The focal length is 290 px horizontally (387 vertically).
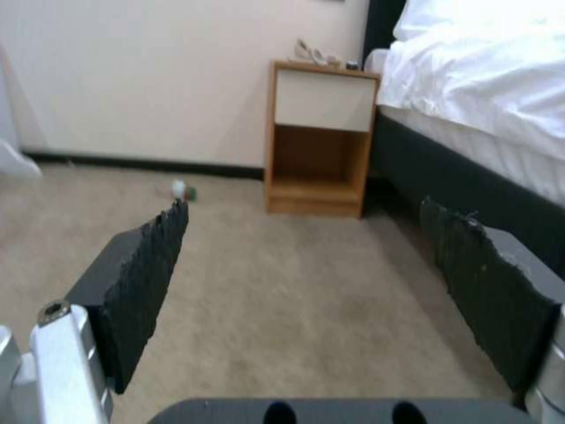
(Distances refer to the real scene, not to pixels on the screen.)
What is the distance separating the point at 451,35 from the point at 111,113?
1330 millimetres

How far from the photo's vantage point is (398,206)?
4.421ft

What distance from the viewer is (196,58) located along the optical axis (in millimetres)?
1251

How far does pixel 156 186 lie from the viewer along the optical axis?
1.251 metres

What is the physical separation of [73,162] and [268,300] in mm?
1158

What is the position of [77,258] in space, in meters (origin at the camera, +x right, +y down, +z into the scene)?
(-0.588, 0.100, 0.814)

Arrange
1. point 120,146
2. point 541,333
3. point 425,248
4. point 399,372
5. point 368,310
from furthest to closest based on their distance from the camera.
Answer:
point 120,146 > point 425,248 > point 368,310 > point 399,372 > point 541,333

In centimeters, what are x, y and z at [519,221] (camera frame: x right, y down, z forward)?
(45.8, 1.3, 54.9)

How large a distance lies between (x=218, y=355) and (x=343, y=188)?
0.812 m

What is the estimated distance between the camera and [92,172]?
4.240 feet

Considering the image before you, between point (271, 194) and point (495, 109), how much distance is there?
75.7 cm

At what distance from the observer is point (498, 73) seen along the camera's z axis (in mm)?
558

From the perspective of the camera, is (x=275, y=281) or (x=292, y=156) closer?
(x=275, y=281)

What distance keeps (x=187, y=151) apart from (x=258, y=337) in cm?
92.0

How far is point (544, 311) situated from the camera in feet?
0.232

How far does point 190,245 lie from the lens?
0.931m

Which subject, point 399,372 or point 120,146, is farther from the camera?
point 120,146

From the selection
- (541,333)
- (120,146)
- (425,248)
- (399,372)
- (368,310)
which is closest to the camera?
(541,333)

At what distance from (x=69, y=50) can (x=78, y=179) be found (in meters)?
0.404

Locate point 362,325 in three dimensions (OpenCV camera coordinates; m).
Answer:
(0.202, 0.217, 0.728)

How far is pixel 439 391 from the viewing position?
60.0 centimetres

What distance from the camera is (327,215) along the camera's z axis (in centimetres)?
119.9

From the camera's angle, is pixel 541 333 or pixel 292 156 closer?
pixel 541 333
